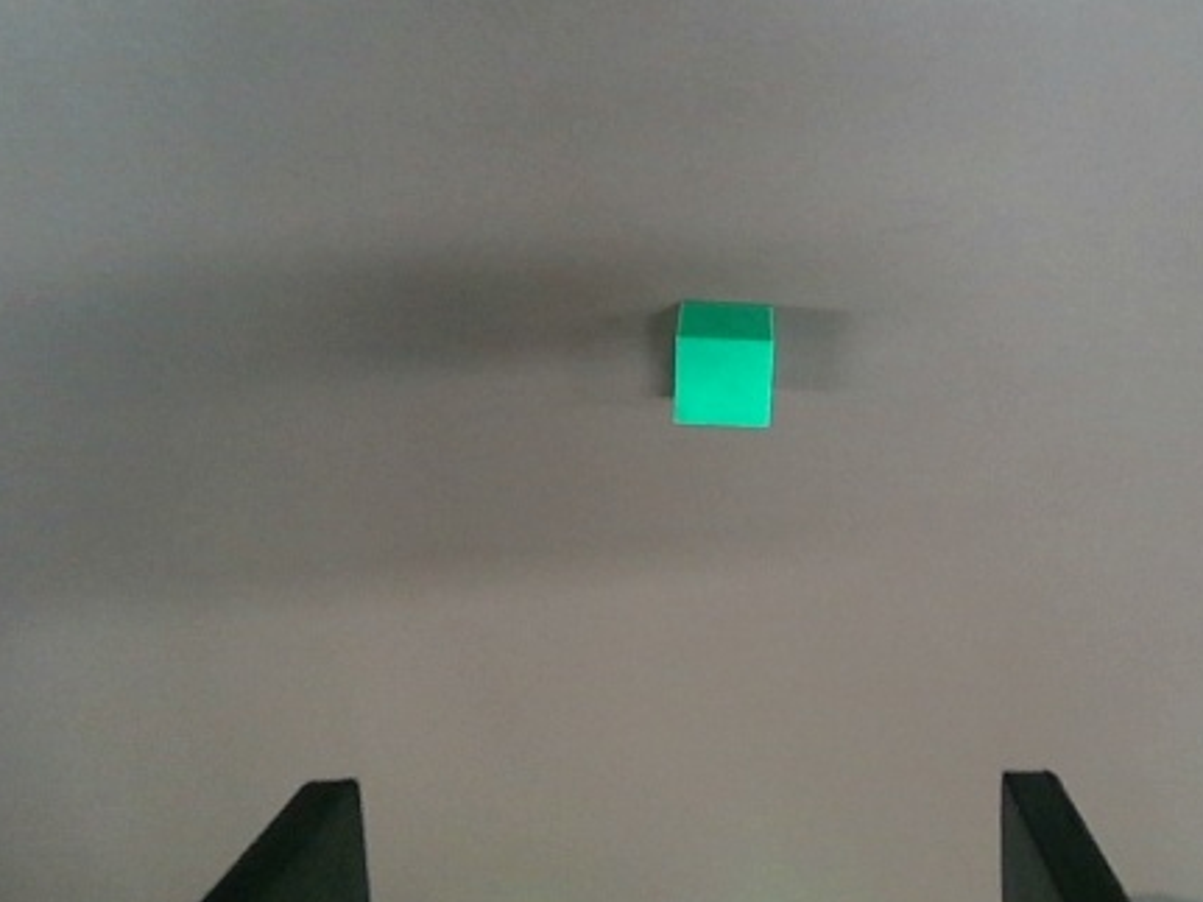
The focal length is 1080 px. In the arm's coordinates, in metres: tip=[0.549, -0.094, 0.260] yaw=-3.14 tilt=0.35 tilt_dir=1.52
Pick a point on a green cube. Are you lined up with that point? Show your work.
Green cube: pixel (724, 339)
Going straight down, the gripper lands at: (732, 242)
Offset right in the image ~ -0.002 m
Offset up in the image ~ -0.026 m
Image right, in the arm's axes = (cos(yaw), sin(yaw)) = (cos(-3.14), sin(-3.14)) = (-1.000, -0.002)
Image up, in the arm's axes = (-sin(yaw), cos(yaw)) = (0.002, -1.000)
Move = offset right * image right + offset up * image up = -0.002 * (-1.000, -0.002) + (-0.026) * (0.002, -1.000) = (0.002, 0.026) m
Target = tip + move = (0.549, -0.094) + (0.002, 0.026) = (0.551, -0.068) m
Length of the move = sqrt(0.002**2 + 0.026**2) = 0.026 m
Lined up (within 0.02 m)? 0.026 >= 0.02, so no
